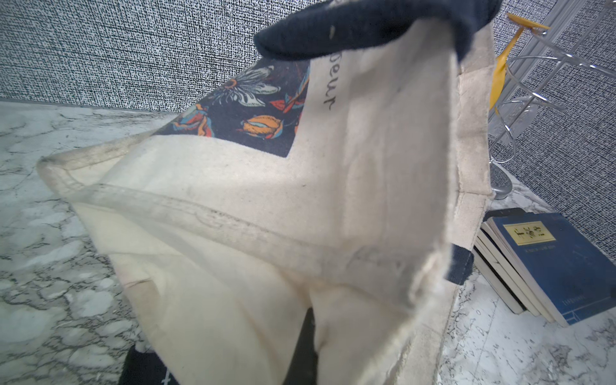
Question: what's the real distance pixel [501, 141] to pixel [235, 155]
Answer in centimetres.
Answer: 68.6

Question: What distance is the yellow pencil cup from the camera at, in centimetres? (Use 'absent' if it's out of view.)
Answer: absent

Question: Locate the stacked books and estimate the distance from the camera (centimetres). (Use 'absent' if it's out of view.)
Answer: [546, 267], 25.9cm

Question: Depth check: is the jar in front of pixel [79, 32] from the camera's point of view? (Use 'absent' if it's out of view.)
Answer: absent

